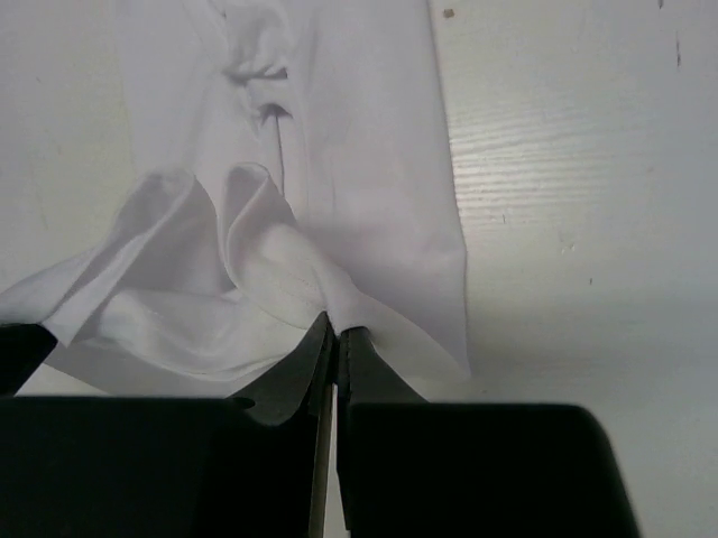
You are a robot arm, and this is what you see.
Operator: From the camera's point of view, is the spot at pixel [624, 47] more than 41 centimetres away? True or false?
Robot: False
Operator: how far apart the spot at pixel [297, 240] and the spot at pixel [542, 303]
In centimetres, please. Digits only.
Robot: 16.2
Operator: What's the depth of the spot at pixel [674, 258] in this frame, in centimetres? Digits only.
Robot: 24.0
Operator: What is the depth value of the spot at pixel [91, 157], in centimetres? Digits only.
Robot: 33.9
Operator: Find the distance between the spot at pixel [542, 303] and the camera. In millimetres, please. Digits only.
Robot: 260
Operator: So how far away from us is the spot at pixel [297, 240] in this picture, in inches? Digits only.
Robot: 6.7
